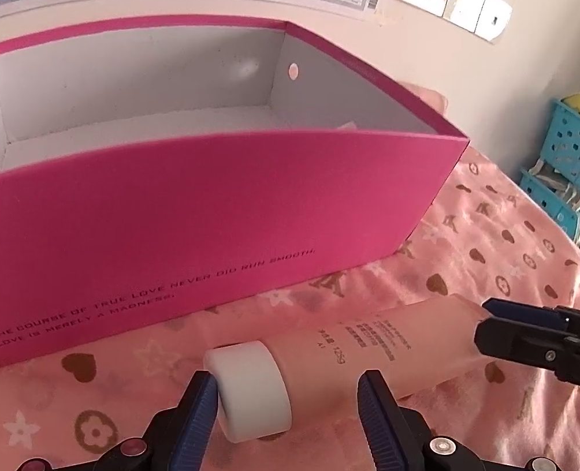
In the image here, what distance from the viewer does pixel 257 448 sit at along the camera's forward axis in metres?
0.14

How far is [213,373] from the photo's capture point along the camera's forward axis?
114 millimetres

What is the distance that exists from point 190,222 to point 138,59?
23.8 cm

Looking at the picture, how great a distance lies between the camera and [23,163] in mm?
241

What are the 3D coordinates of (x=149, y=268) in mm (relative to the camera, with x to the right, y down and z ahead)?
(-61, 13, 145)

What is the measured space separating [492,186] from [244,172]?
0.39 meters

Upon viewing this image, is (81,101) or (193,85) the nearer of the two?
(81,101)

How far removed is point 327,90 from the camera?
0.992ft

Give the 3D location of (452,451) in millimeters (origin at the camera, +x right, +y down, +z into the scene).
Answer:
(39, 49, 66)

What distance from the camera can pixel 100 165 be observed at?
3.98 inches

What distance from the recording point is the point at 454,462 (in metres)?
0.06

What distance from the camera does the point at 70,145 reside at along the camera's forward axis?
27.1 cm

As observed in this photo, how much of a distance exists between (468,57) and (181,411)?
24.77 inches

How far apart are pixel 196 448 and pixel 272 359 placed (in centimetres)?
4.5

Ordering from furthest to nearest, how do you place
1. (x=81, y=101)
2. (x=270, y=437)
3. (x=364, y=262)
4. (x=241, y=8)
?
(x=241, y=8)
(x=81, y=101)
(x=364, y=262)
(x=270, y=437)

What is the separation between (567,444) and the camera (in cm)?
15.6

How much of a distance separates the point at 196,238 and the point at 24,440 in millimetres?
126

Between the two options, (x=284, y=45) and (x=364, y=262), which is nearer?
(x=364, y=262)

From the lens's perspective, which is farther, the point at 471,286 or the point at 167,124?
the point at 167,124

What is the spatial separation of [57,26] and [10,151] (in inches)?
5.04

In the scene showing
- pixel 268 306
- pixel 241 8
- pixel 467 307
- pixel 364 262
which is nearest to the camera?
pixel 467 307

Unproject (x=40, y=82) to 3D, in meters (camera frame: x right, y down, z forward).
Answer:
(-0.219, -0.147, 0.240)

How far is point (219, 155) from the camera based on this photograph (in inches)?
4.87
